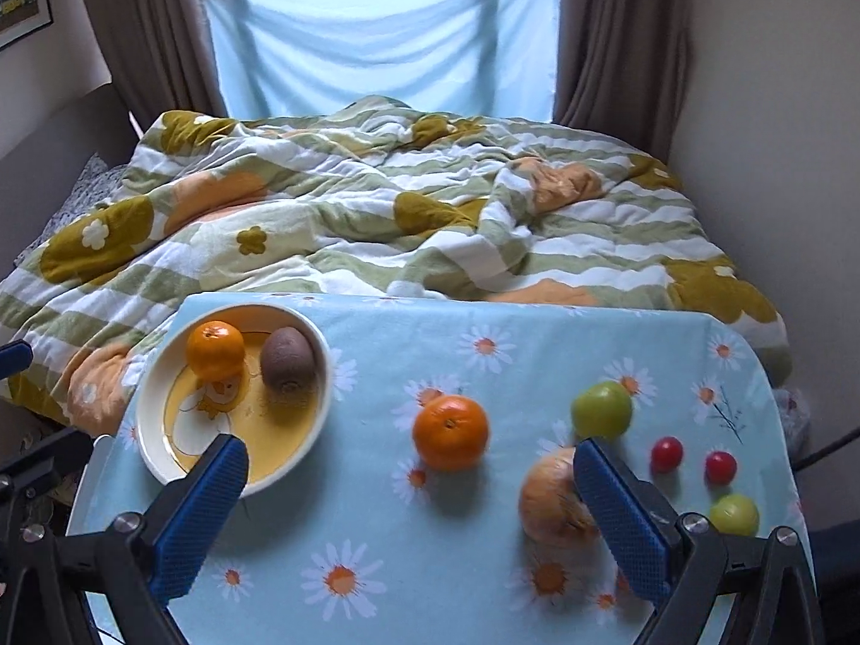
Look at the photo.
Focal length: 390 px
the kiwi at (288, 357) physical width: 5.0 centimetres
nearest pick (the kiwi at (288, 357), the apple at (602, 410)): The apple
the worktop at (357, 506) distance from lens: 27.8 centimetres
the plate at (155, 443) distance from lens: 28.8 centimetres
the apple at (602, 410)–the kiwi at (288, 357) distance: 25.9 centimetres
